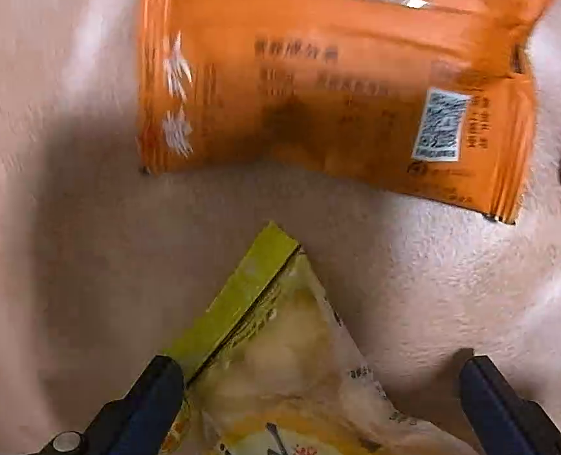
depth of the point at (231,163) (cm) ... 11.2
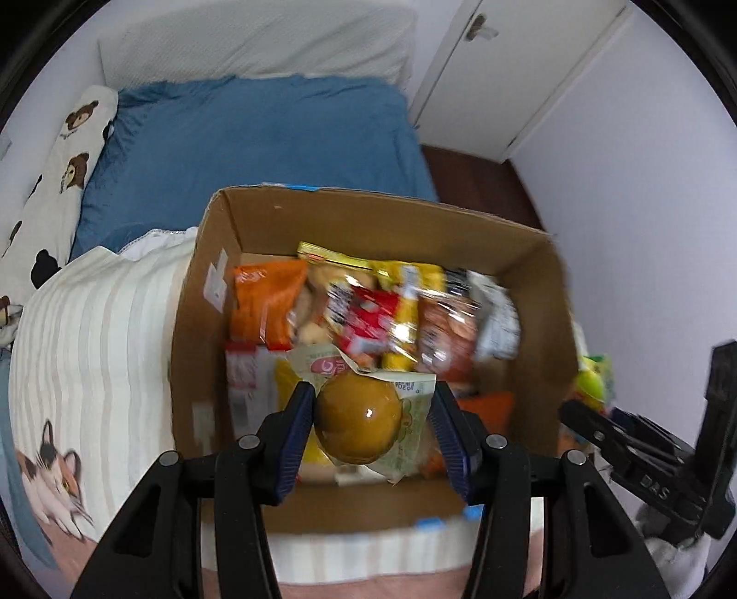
depth of the point at (570,267) (cm) ... 156.6
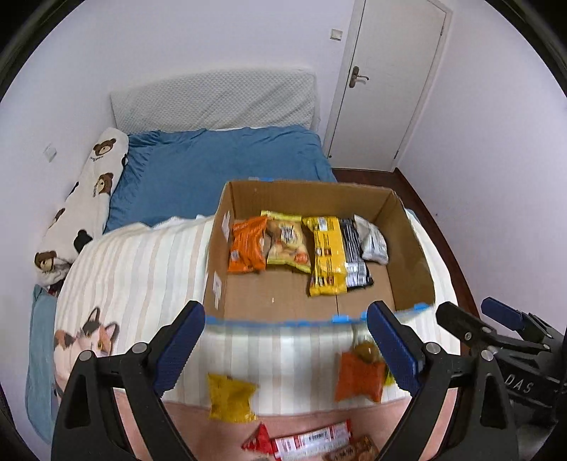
depth of the point at (139,103) (cm) ... 100.7
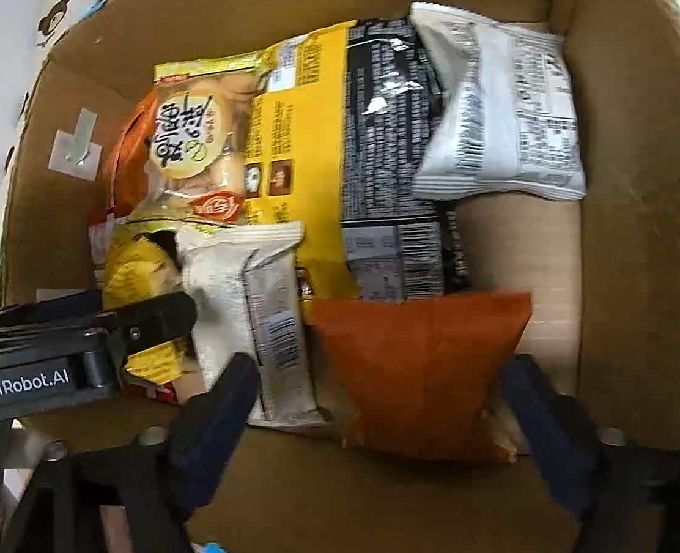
depth of the point at (463,534) (cm) ... 11.1
